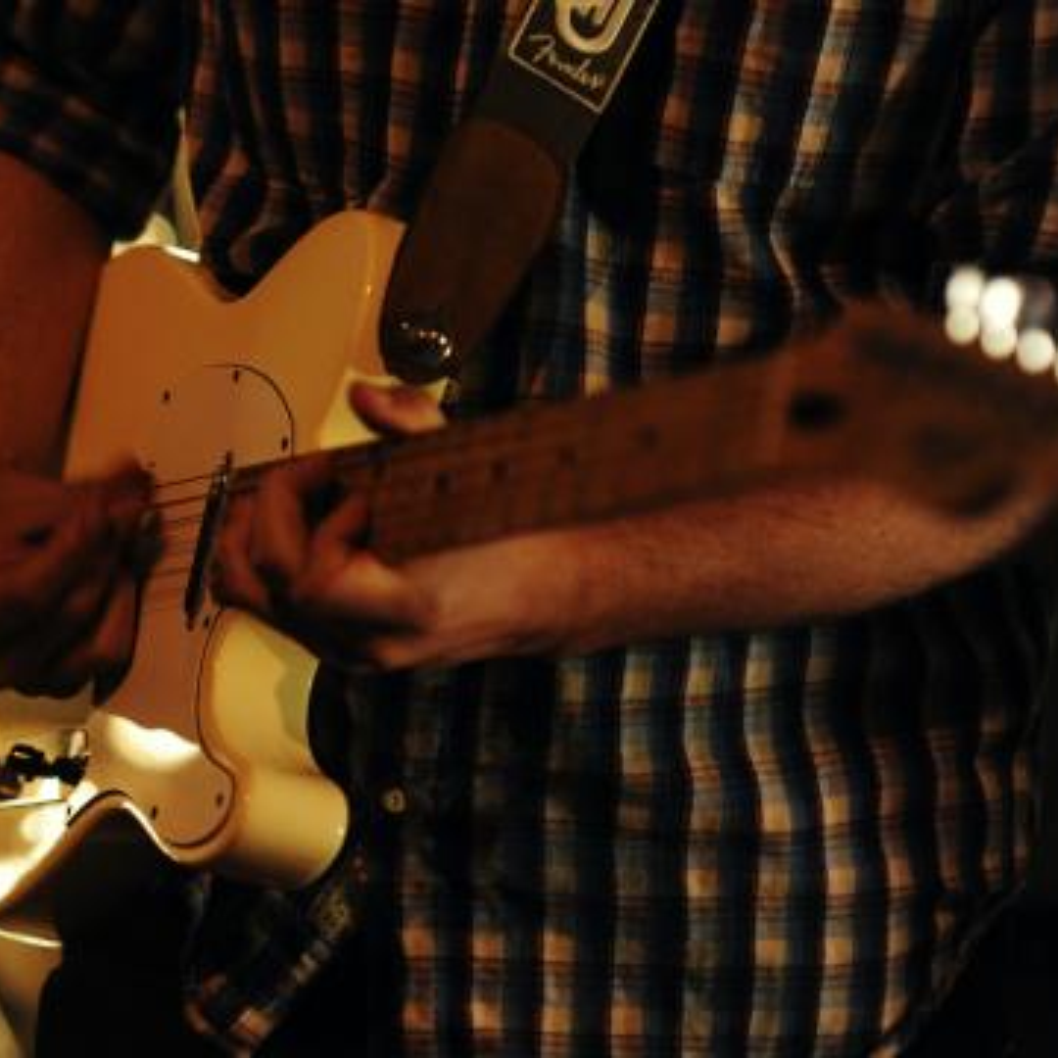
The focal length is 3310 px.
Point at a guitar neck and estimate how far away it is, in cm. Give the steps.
Location: (589, 456)
Edges: (342, 486), (836, 404)
Size in the image = sqrt((836 - 342)^2 + (486 - 404)^2) = 501 px
Actual size ≈ 26.5 cm
Distance = focal length * actual size / size in the image = 3310 * 26.5 / 501 = 175.1 cm
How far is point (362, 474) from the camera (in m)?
1.918
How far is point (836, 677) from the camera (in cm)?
201.6
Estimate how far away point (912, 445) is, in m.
1.643
